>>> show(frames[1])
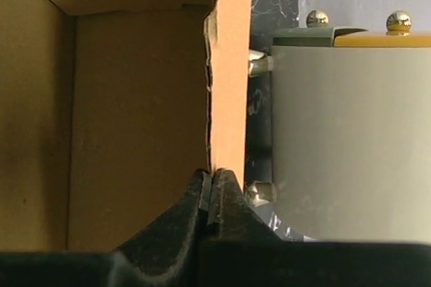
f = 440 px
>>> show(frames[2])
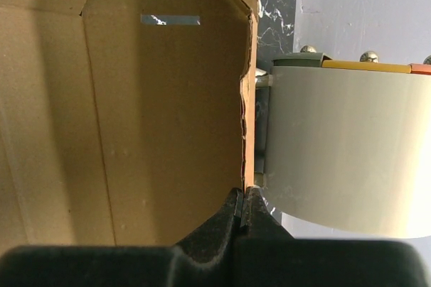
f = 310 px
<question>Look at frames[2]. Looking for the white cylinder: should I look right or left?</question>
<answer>right</answer>
